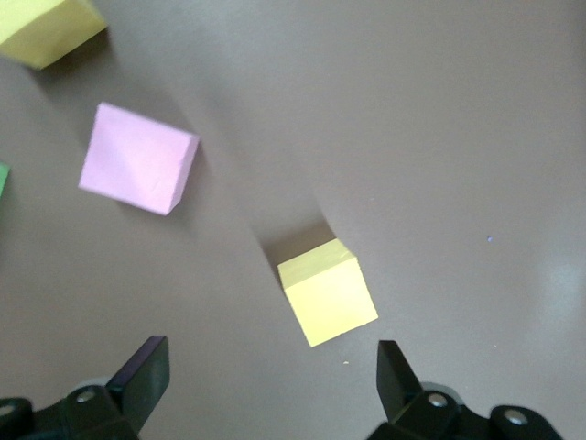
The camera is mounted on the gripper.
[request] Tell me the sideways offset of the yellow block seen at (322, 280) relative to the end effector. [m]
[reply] I'd say 0.032 m right.
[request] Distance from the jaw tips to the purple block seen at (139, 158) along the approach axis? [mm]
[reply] Still 91 mm.
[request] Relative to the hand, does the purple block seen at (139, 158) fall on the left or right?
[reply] Pretty sure it's left.
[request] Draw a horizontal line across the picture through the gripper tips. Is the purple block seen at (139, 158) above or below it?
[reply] The purple block seen at (139, 158) appears above the gripper tips in the picture.
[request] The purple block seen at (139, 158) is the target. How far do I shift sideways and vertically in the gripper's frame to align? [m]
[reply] Move the gripper 0.099 m left and 0.100 m up.
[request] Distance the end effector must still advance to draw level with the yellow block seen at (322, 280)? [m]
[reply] About 0.122 m, forward only.
